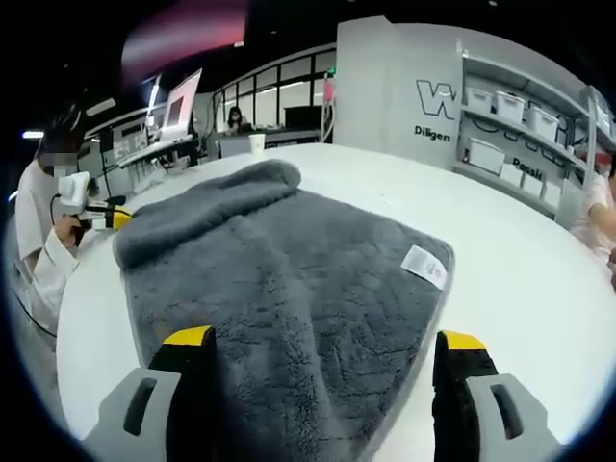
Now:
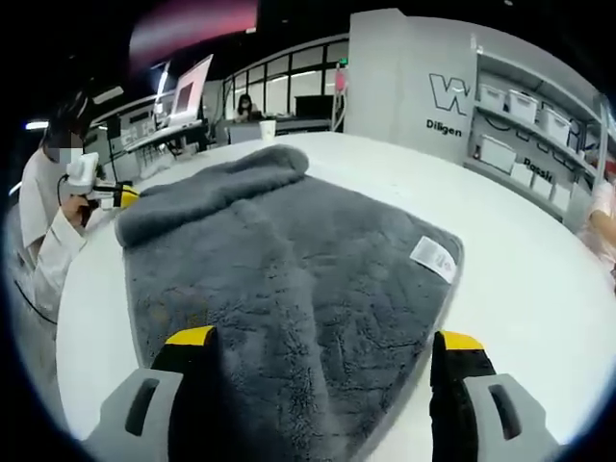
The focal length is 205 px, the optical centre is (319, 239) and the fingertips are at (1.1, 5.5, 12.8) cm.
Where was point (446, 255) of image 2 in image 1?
[436, 263]
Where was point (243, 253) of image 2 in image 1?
[242, 268]
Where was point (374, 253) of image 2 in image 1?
[366, 264]
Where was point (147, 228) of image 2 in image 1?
[144, 250]
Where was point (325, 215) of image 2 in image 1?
[317, 228]
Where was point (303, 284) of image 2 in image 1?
[301, 295]
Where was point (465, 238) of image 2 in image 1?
[455, 244]
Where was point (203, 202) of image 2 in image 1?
[199, 219]
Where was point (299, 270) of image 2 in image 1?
[297, 282]
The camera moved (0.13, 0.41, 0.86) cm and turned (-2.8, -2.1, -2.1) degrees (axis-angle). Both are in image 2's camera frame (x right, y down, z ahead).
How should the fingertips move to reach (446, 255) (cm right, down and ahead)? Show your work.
Same point in image 1: (436, 263)
Lens distortion: too large to triangulate
Estimated depth ≈ 18.4 cm
Right of the camera ≈ 13.3 cm
Down from the camera ≈ 1.6 cm
From the fingertips = (right, down, depth) − fingertips = (13.3, 1.6, 18.4) − (1.1, 5.5, 12.8) = (12.2, -3.9, 5.6) cm
Between the fingers? no
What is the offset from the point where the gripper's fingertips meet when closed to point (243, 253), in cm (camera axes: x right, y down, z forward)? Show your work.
Same point in image 1: (242, 268)
Lens distortion: small
Without the rotation = (242, 268) rotated by (2.8, 2.1, 2.1) degrees = (250, 255)
Shift in x = 250 − 243 = 7 px, too small to triangulate
Estimated depth ≈ 18.4 cm
Right of the camera ≈ -7.1 cm
Down from the camera ≈ 1.3 cm
From the fingertips = (right, down, depth) − fingertips = (-7.1, 1.3, 18.4) − (1.1, 5.5, 12.8) = (-8.2, -4.2, 5.6) cm
Between the fingers? no
